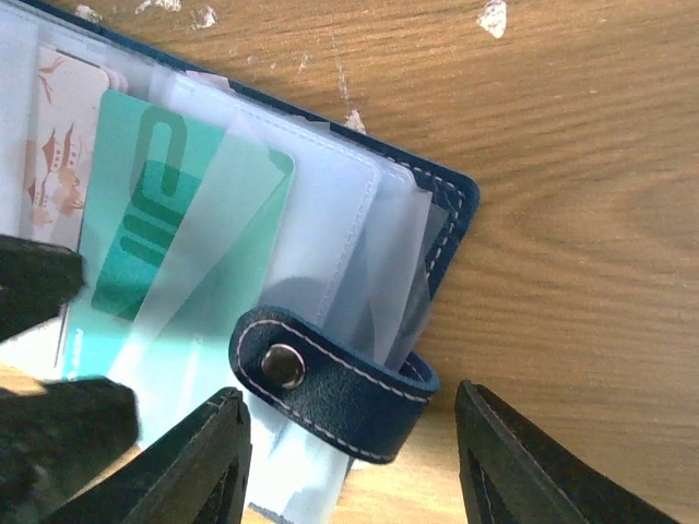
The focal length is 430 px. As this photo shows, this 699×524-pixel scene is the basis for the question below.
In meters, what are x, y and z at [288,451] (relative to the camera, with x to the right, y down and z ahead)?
(-0.015, 0.045, 0.102)

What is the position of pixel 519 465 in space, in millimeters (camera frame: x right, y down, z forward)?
(26, 31, 65)

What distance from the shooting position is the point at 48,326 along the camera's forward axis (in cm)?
11.7

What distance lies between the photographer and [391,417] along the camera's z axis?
0.084 metres

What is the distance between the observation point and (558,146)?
0.085m

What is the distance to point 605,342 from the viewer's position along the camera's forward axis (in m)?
0.089

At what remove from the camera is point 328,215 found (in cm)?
8.6

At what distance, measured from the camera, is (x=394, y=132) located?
0.307ft

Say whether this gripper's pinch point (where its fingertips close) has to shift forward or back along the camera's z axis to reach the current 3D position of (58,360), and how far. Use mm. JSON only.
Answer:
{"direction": "forward", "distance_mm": 24}

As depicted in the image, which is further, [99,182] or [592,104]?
[99,182]

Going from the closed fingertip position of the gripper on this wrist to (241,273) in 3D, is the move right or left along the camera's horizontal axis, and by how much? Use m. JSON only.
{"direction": "left", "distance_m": 0.024}

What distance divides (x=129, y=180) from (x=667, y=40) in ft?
0.378

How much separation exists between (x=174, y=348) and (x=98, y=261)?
31mm

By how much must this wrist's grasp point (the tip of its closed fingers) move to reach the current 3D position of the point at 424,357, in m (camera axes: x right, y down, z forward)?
(0.017, -0.011, 0.005)

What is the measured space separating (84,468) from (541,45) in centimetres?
11.2

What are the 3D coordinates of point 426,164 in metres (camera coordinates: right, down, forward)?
(0.016, -0.021, 0.091)

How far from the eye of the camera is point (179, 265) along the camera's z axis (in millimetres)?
99

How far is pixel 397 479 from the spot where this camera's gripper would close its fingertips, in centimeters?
2.8

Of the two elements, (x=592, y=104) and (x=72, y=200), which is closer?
(x=592, y=104)

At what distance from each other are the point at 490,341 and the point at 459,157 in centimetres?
4.1

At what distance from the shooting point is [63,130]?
106 mm

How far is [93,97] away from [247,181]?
49mm

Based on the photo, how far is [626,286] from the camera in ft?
0.283

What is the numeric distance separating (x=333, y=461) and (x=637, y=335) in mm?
72

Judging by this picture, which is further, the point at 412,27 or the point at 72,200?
the point at 72,200
